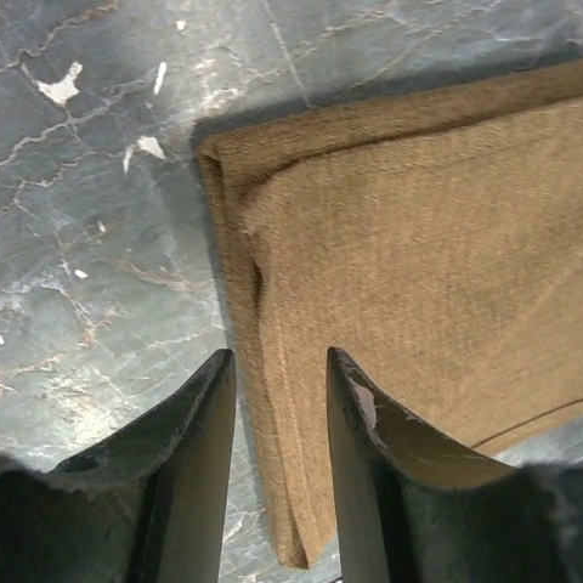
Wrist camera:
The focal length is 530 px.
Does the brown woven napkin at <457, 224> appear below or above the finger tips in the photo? The brown woven napkin at <457, 224> appears above the finger tips in the photo.
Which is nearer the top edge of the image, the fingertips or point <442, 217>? Point <442, 217> is nearer the top of the image than the fingertips.
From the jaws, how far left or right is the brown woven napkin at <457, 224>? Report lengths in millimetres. Estimate: 63 millimetres to the right.
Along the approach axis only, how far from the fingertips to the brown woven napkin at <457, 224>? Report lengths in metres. That'd be 0.057 metres.
